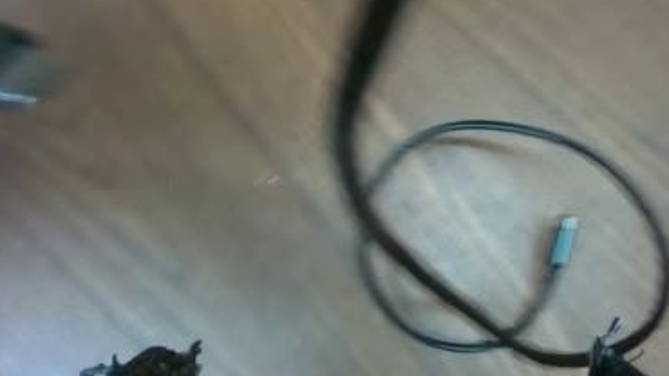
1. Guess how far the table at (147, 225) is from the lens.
0.376 m
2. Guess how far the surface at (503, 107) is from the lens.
0.364 m
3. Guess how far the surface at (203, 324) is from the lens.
0.366 m
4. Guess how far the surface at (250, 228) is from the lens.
0.369 m
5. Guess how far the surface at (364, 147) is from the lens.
0.369 m
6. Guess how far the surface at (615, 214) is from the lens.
0.350 m
